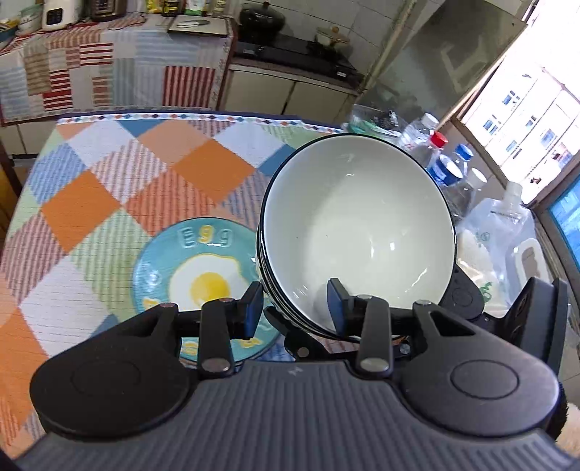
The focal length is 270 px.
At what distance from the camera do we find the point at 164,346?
6.6 cm

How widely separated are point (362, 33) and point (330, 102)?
22.43 inches

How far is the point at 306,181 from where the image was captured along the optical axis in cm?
15.5

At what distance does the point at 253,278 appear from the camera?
35.8 centimetres

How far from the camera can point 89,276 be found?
0.294 metres

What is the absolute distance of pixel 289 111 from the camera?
55.15 inches

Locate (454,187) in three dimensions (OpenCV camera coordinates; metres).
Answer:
(0.260, -0.060, 0.380)

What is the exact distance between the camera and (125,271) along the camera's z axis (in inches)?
12.65

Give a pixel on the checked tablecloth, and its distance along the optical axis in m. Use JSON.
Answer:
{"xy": [120, 188], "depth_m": 0.391}

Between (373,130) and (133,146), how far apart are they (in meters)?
0.501

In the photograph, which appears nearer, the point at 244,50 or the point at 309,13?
the point at 244,50

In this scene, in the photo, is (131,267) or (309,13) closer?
(131,267)

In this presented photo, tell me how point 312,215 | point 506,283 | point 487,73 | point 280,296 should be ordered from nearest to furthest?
1. point 280,296
2. point 312,215
3. point 506,283
4. point 487,73

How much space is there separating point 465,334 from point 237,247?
0.329 m

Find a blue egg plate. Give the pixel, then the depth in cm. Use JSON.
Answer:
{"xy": [203, 268], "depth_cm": 34.2}

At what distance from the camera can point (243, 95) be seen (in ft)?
4.090

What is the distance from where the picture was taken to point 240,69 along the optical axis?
1123 millimetres

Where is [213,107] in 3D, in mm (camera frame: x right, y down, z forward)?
(-407, -597, 1248)

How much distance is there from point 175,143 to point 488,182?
0.935m
